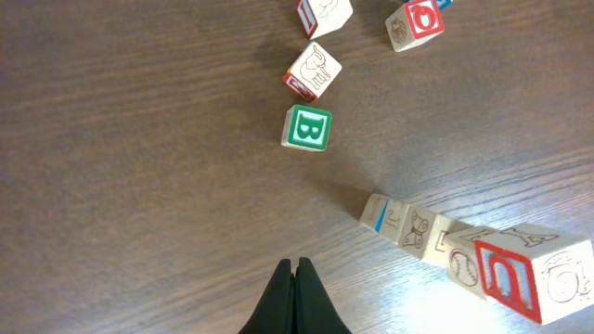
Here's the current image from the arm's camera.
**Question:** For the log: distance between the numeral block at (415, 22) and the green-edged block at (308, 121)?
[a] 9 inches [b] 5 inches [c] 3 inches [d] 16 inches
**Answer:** [b]

